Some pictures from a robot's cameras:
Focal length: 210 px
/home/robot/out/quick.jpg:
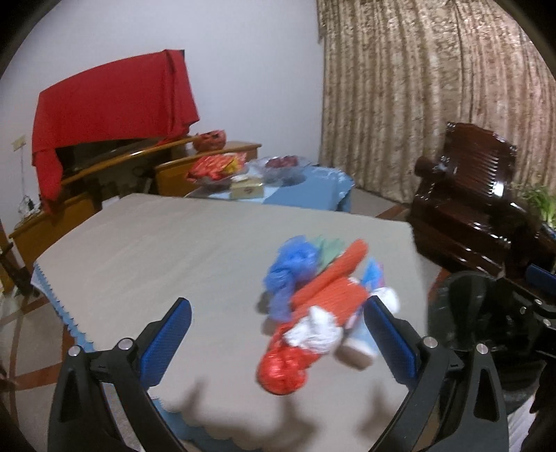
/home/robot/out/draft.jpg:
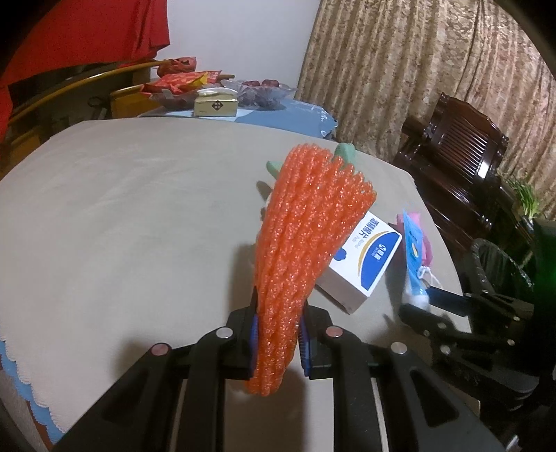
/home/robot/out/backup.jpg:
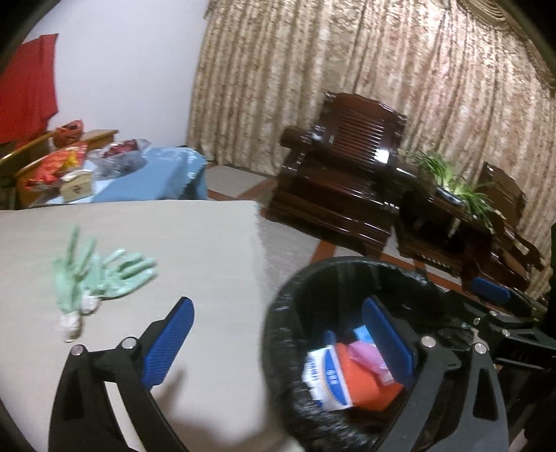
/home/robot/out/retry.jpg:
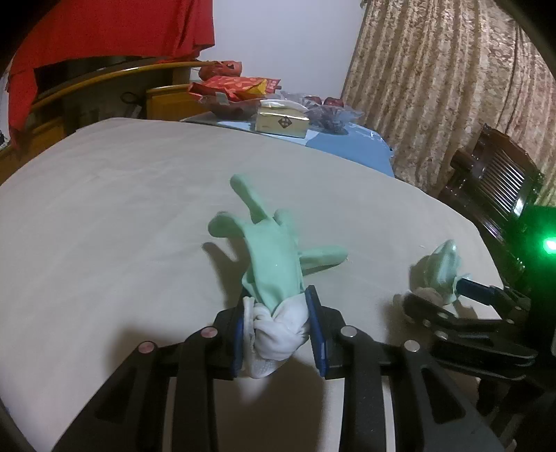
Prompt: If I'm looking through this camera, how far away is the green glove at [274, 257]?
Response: 11.5 cm

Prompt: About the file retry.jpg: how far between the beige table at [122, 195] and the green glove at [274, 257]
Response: 22.9 cm

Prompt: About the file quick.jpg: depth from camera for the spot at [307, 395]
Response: 20.9 cm

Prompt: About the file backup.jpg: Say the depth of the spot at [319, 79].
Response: 147.6 cm

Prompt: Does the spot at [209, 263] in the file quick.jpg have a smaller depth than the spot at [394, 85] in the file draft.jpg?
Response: Yep

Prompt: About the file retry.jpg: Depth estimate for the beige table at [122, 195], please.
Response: 21.5 cm

